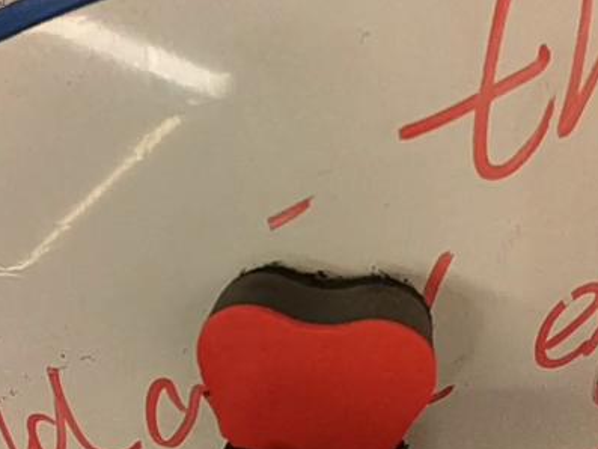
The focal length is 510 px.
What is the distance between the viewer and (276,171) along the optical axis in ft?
0.280

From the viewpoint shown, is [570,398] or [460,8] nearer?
[460,8]

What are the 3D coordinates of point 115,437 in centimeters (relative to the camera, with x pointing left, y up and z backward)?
(4.4, -5.1, -11.1)

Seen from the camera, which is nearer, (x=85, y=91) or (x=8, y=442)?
(x=85, y=91)

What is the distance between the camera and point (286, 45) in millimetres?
77

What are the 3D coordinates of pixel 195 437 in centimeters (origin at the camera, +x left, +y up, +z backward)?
(2.4, -4.9, -11.0)

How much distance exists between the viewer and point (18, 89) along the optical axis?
0.079 meters

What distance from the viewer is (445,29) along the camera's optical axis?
7.6 centimetres

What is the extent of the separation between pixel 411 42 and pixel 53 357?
0.096 meters

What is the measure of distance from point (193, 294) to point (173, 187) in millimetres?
21

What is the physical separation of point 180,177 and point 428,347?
1.93 inches

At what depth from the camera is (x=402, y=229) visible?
89 millimetres

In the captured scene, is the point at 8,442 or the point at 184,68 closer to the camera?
the point at 184,68

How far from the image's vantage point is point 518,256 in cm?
9.1

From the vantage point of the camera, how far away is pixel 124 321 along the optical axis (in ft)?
0.320

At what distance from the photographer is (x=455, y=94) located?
0.080 meters

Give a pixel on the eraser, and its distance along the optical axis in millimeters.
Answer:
[314,380], 78 millimeters

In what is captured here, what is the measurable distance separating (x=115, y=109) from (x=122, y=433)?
0.075m
